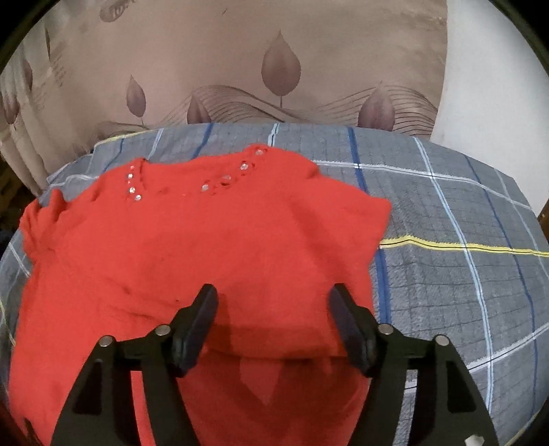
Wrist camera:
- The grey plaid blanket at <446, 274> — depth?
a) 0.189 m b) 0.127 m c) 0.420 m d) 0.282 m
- b
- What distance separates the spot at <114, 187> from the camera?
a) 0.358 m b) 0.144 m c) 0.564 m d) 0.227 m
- d
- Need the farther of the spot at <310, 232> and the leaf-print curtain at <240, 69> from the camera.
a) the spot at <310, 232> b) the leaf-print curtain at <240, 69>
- b
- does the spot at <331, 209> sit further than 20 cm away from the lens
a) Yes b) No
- b
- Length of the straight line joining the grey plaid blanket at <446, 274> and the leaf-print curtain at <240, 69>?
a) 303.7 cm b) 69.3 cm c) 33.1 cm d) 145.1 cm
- c
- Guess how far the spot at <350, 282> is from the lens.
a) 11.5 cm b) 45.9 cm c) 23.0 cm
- a
